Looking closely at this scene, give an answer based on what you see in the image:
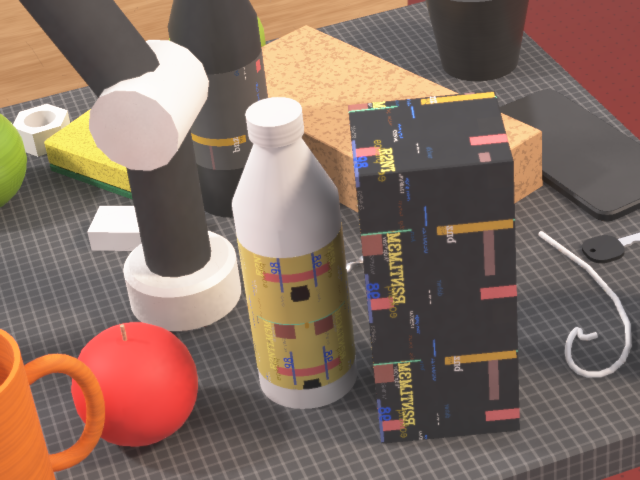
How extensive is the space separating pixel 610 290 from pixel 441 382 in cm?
16.7

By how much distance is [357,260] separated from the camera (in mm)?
976

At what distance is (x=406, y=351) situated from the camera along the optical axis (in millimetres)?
799

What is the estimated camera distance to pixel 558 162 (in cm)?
103.9

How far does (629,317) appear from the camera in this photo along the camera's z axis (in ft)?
2.979

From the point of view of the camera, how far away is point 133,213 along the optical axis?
1.024m

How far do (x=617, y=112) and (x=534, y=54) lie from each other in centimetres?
124.6

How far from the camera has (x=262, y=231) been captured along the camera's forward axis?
797 millimetres

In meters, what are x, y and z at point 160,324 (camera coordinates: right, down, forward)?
(-0.101, 0.053, 0.933)

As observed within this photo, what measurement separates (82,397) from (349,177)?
0.275m

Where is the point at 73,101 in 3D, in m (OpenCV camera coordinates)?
(-0.199, -0.112, 1.193)

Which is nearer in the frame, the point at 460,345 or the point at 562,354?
the point at 460,345

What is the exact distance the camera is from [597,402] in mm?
849

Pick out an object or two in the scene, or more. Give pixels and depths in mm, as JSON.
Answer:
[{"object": "key", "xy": [607, 247], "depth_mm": 963}, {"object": "bottle", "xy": [293, 263], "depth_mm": 807}]

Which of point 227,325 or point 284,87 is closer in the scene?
point 227,325

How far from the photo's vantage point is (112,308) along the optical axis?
0.965 meters

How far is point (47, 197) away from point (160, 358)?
0.296 metres

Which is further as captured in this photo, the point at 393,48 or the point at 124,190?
the point at 393,48
